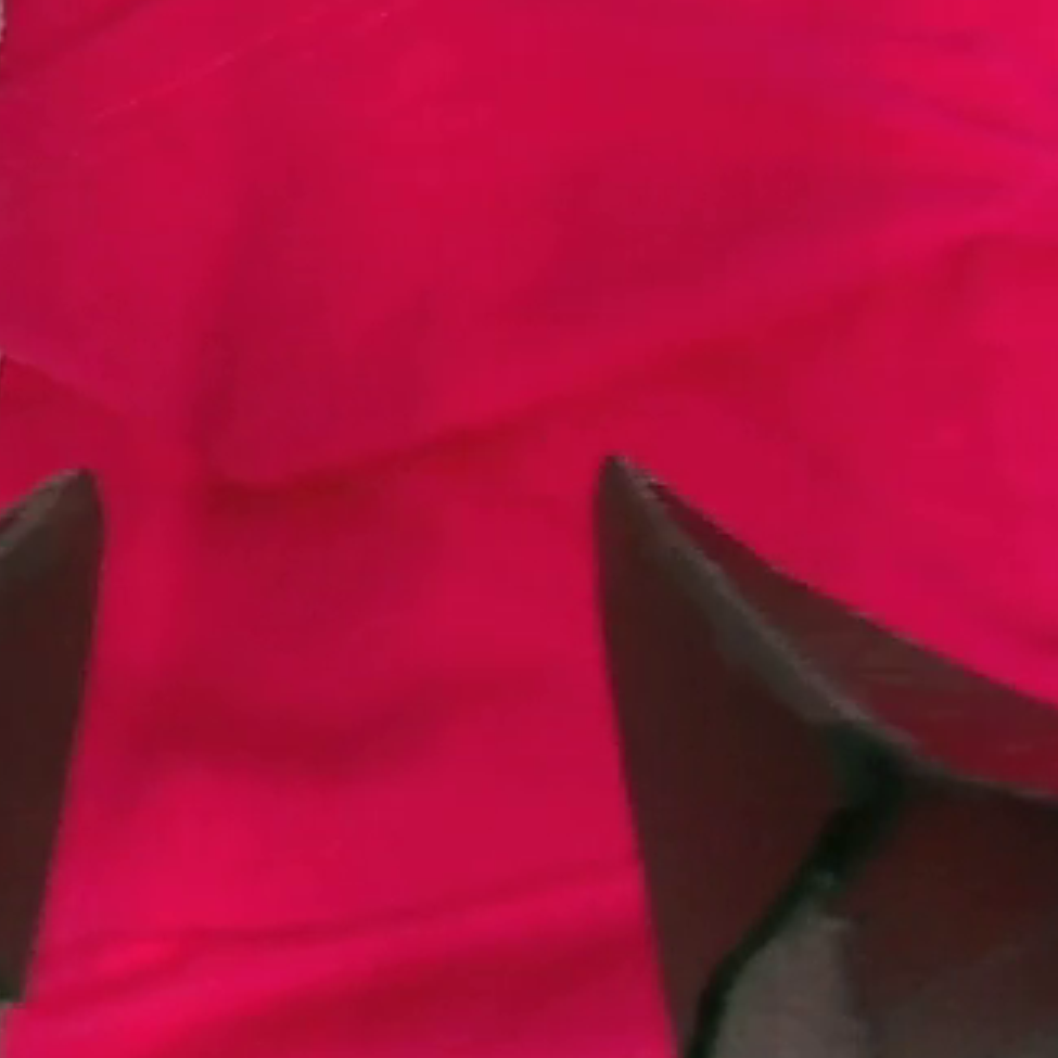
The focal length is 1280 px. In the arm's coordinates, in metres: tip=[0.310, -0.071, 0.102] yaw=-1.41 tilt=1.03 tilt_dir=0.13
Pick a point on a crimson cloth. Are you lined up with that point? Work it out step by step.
Crimson cloth: at (480, 118)
Where the gripper would land if lowered vertically: (329, 515)
Error right in the image ≈ 0.028 m
Error up in the image ≈ 0.072 m
Image right, in the arm's axes = (cos(yaw), sin(yaw)) = (cos(-1.41), sin(-1.41)) = (0.160, -0.987)
Image up, in the arm's axes = (-sin(yaw), cos(yaw)) = (0.987, 0.160)
Move = error right × image right + error up × image up = 0.028 × (0.160, -0.987) + 0.072 × (0.987, 0.160) = (0.076, -0.016) m
New position = tip + move = (0.310, -0.071) + (0.076, -0.016) = (0.386, -0.087) m
Length of the move = √(0.076² + (-0.016)²) = 0.078 m
Lined up (within 0.02 m)? 0.078 ≥ 0.02, so no
